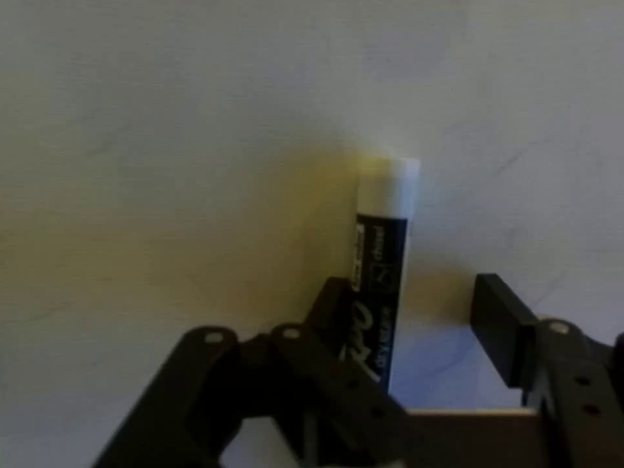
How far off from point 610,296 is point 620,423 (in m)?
0.100

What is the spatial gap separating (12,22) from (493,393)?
0.655 feet

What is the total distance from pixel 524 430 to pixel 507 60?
4.49 inches

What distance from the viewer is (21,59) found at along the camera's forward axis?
145mm

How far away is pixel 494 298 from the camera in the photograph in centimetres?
14.8

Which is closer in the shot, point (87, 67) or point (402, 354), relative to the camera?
point (87, 67)

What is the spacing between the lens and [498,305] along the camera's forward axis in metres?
0.144

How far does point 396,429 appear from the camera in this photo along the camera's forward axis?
0.264 ft

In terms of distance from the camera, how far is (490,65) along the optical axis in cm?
15.2

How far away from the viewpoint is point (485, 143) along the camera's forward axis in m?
0.157

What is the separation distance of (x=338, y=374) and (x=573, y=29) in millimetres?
132

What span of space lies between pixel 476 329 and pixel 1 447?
170mm

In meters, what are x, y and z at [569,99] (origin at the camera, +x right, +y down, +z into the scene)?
(0.084, -0.044, 0.154)

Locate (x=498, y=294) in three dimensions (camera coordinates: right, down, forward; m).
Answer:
(0.058, 0.019, 0.146)

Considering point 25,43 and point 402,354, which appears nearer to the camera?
point 25,43

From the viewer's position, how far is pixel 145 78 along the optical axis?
0.149 metres

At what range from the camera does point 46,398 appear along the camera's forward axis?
0.545 ft

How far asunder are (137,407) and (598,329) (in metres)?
0.157

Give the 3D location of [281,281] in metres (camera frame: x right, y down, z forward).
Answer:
(-0.011, 0.016, 0.163)

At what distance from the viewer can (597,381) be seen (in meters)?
0.095
